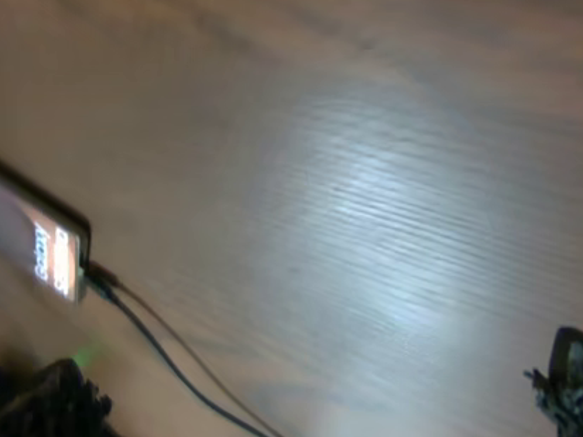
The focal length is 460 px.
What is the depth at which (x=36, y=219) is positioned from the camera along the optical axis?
30.1cm

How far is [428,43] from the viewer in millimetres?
159

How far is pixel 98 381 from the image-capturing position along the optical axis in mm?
401

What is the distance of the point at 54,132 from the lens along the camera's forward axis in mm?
267

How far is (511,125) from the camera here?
160 mm

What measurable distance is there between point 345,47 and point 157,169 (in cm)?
12.4

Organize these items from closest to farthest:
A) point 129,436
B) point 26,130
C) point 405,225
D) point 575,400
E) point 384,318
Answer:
point 575,400
point 405,225
point 384,318
point 26,130
point 129,436

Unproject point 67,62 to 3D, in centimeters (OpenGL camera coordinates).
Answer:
(-11.5, 8.0, -23.6)

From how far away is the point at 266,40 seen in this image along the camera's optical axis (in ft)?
0.60

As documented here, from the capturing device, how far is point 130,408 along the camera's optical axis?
39.9 centimetres

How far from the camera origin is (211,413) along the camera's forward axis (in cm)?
34.6

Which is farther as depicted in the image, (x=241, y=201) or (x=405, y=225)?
(x=241, y=201)

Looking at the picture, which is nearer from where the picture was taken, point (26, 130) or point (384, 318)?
point (384, 318)

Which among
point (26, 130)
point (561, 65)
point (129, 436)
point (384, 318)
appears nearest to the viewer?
point (561, 65)

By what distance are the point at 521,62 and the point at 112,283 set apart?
278mm

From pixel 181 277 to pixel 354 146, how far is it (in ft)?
0.48

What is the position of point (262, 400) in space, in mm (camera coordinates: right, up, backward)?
(-19, -122, -308)

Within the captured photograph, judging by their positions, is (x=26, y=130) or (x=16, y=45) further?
(x=26, y=130)

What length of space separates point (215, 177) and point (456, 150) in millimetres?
116

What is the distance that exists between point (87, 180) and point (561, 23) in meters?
0.25

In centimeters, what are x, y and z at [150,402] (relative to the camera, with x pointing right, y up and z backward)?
(-11.5, -15.0, -37.8)

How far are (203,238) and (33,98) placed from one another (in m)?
0.13

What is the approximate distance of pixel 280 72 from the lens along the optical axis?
0.19m
